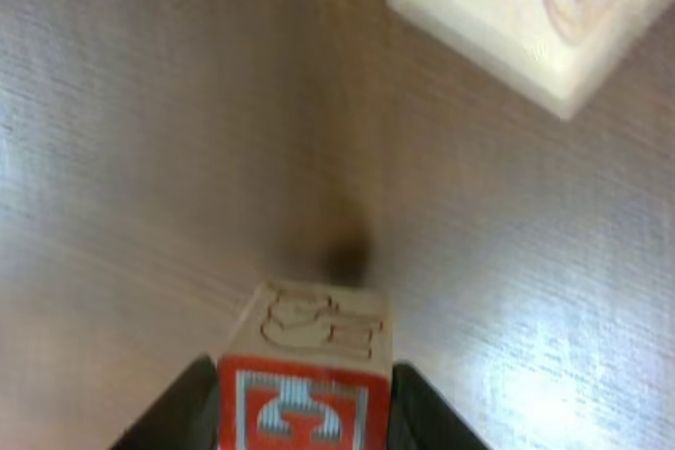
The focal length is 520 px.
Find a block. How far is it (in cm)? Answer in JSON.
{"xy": [307, 361], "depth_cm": 8.3}
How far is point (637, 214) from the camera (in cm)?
10.5
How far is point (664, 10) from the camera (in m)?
0.089
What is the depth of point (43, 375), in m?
0.159
